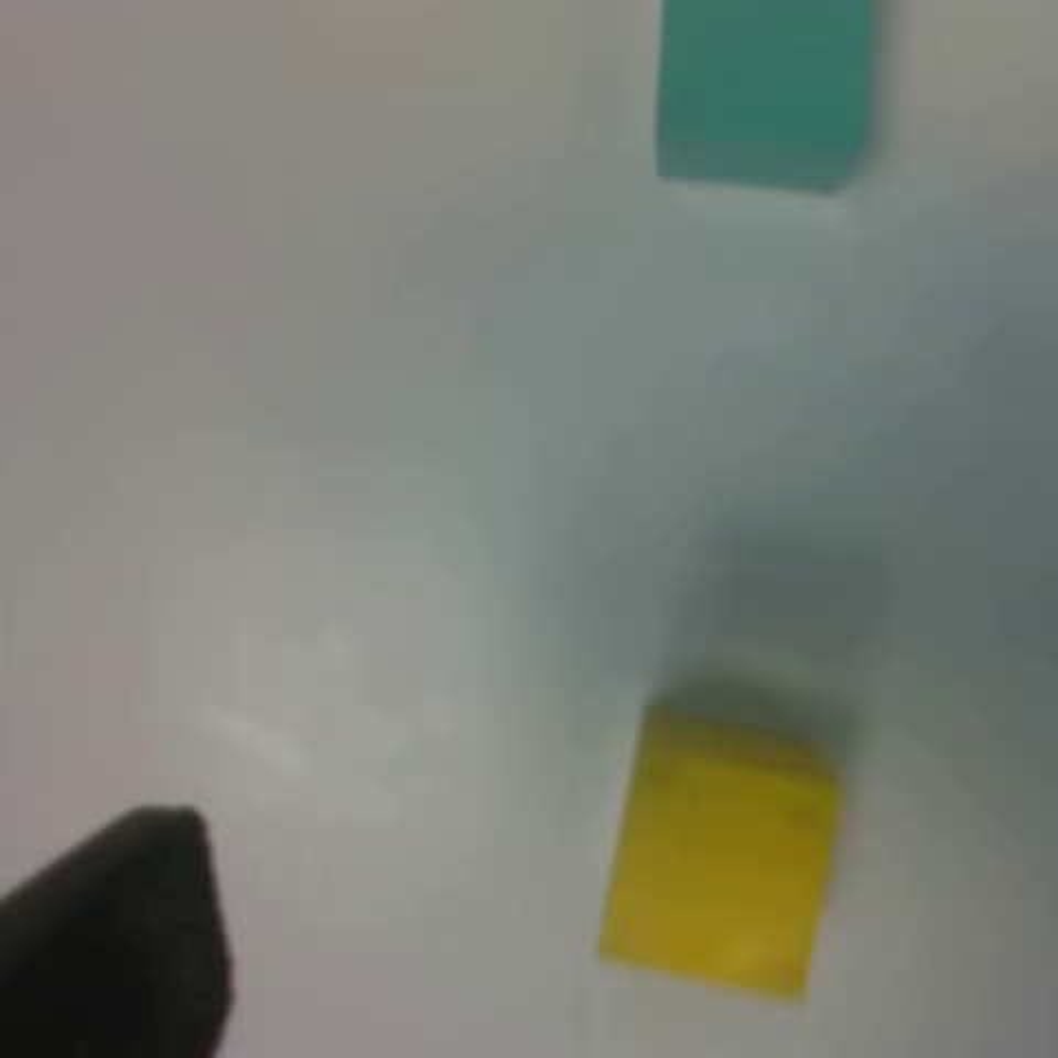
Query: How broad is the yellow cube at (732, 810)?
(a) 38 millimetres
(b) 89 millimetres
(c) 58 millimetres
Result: a
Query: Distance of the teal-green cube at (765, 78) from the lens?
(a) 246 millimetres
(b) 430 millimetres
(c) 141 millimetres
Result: a
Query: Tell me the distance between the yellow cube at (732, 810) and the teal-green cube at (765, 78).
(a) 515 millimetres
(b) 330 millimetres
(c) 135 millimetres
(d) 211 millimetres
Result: c
